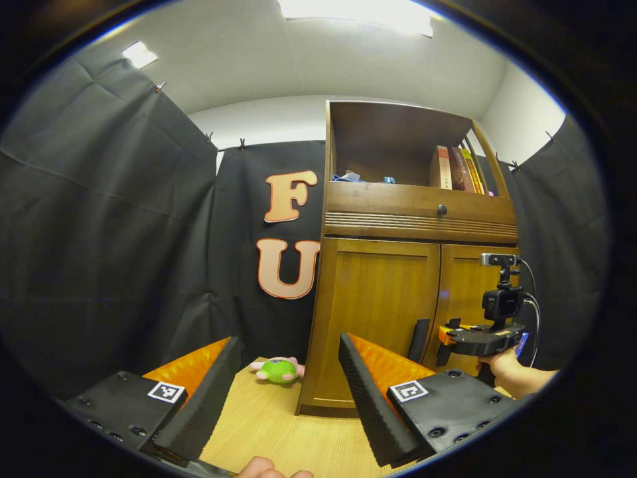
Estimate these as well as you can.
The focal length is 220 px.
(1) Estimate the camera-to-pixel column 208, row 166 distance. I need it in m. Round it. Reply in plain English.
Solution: Relative to the camera, pixel column 208, row 166 sits at a depth of 1.16 m.
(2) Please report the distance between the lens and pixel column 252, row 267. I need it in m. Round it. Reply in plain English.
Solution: Relative to the camera, pixel column 252, row 267 sits at a depth of 1.13 m.
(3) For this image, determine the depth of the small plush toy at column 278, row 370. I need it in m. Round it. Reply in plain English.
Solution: Looking through the camera, the small plush toy at column 278, row 370 is about 0.65 m away.
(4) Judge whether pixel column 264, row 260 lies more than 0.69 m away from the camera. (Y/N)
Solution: Y
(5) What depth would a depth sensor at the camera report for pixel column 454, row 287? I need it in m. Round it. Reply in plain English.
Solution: The z-distance from the camera to pixel column 454, row 287 is 0.45 m.
